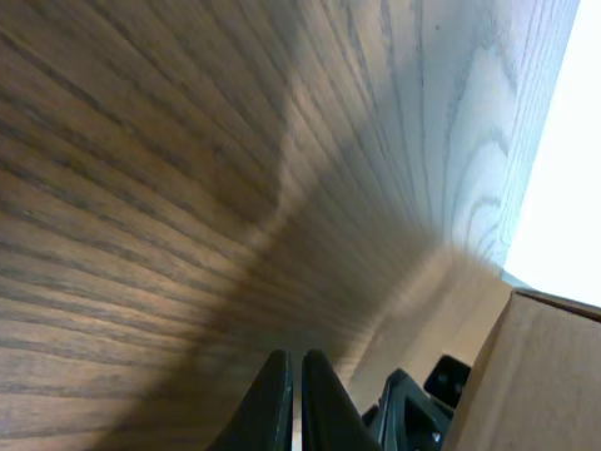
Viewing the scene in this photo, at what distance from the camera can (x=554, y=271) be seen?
2.365 feet

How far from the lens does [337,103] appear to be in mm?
118

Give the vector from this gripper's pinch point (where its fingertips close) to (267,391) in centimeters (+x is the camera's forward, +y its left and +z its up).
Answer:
(-2.4, 0.4, 0.5)

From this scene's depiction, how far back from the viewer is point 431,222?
261 mm

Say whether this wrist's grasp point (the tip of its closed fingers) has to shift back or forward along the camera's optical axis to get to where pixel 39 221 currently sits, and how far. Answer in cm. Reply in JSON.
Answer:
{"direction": "back", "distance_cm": 2.3}

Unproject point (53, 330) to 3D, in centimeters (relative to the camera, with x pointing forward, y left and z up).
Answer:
(8.8, 5.4, -2.3)

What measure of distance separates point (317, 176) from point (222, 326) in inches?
2.39

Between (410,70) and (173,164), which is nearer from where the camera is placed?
(173,164)

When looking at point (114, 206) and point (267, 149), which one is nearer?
point (114, 206)

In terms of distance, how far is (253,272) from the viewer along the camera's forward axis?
0.445 feet

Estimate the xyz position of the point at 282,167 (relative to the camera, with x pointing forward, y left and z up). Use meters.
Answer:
(0.115, 0.005, 0.016)

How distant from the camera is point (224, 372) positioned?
0.532 feet

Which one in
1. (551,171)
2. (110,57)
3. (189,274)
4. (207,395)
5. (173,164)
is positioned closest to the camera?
(110,57)

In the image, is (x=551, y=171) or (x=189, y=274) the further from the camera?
(x=551, y=171)

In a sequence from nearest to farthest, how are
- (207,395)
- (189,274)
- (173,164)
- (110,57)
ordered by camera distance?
(110,57), (173,164), (189,274), (207,395)

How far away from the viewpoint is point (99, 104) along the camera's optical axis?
2.70 inches

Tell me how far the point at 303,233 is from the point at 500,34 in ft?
0.41

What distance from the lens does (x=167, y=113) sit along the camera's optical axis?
79mm

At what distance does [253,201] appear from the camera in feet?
0.38

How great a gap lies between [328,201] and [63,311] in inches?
3.53

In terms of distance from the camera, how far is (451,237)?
1.078 feet

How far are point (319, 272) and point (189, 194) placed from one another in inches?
3.58

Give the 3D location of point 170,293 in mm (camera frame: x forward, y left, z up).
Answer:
(110, 35, -19)

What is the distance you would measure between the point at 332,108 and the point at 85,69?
6.9 cm

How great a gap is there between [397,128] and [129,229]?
106 mm

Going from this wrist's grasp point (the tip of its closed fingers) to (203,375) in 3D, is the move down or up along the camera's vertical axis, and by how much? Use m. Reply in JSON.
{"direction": "down", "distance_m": 0.021}

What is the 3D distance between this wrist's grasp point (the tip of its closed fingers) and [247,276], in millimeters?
45
